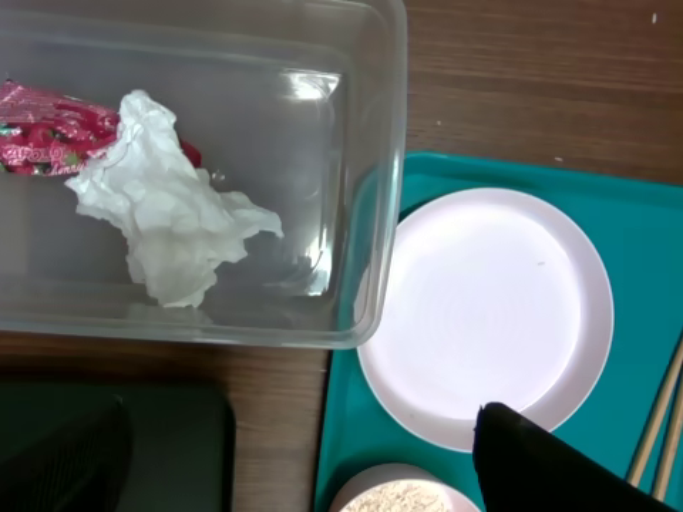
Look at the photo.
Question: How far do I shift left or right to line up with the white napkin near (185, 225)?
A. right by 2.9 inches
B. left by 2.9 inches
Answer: B

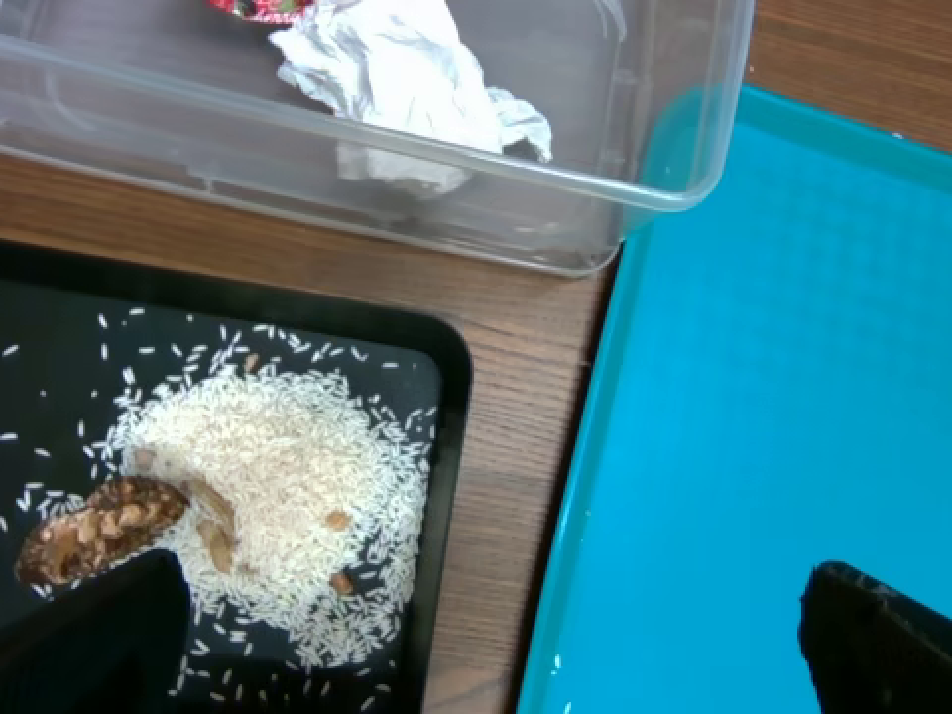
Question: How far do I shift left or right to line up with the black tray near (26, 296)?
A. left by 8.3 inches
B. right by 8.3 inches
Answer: A

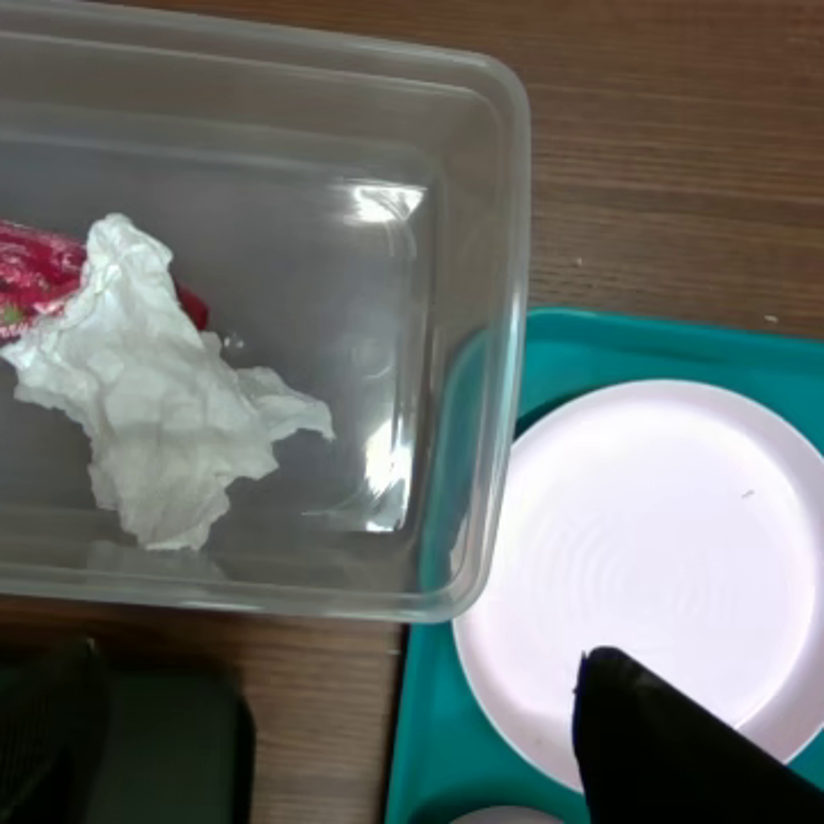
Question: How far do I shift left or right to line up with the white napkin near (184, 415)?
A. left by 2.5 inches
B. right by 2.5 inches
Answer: A

